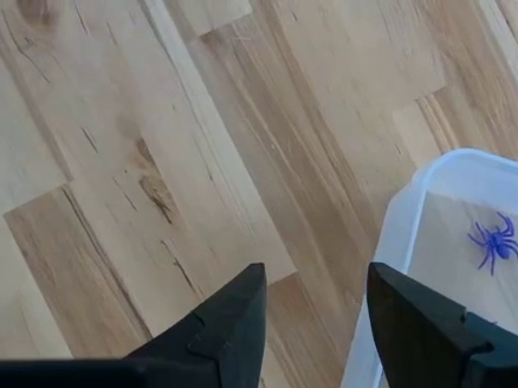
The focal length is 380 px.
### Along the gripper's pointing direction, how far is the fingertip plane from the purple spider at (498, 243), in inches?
approximately 4.1 in

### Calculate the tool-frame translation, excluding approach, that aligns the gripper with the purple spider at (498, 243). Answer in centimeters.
right: 11.1 cm / down: 3.8 cm

